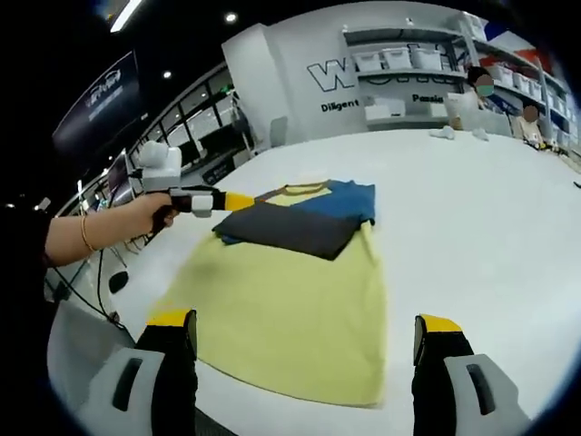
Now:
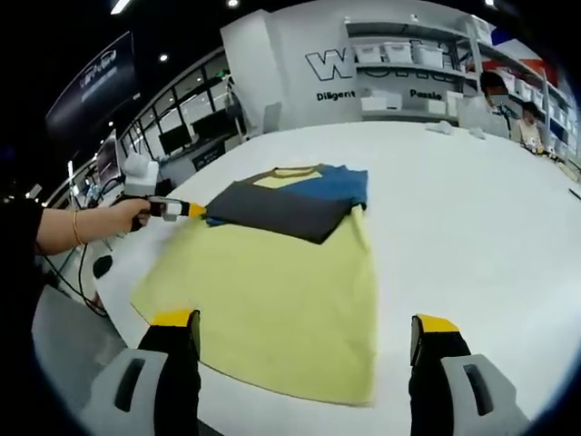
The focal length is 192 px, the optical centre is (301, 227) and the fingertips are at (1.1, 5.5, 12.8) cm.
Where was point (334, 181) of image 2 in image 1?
[343, 197]
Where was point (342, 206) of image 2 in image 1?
[352, 223]
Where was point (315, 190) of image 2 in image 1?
[325, 207]
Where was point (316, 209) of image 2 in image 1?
[327, 226]
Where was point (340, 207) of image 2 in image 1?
[350, 224]
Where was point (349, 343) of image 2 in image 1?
[358, 351]
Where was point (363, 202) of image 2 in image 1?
[372, 218]
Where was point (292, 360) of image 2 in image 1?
[305, 367]
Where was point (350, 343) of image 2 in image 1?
[360, 351]
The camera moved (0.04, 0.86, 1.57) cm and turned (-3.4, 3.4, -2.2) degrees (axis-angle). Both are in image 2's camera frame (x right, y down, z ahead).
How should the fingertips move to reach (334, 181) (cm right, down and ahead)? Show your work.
Match in image 1: (343, 197)
Lens distortion: small
Corrected for the turn = (343, 197) rotated by (3.4, -3.4, 2.2) degrees = (333, 187)
Disparity in y = 187 − 181 = 6 px, too small to triangulate
Depth ≈ 34.8 cm
Right of the camera ≈ 6.2 cm
Down from the camera ≈ -8.7 cm
Offset = (right, down, depth) − fingertips = (6.2, -8.7, 34.8) − (1.1, 5.5, 12.8) = (5.1, -14.2, 22.0) cm
If I closed now, would that point be between the fingertips? no
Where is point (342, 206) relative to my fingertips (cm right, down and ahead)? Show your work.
Match in image 1: (352, 223)
Lens distortion: small
Corrected for the turn = (352, 223) rotated by (3.4, -3.4, 2.2) degrees = (340, 213)
Disparity in y = 213 − 206 = 7 px, too small to triangulate
Depth ≈ 27.9 cm
Right of the camera ≈ 6.1 cm
Down from the camera ≈ -3.1 cm
Offset = (right, down, depth) − fingertips = (6.1, -3.1, 27.9) − (1.1, 5.5, 12.8) = (5.0, -8.6, 15.1) cm
If I closed now, would that point be between the fingertips? no
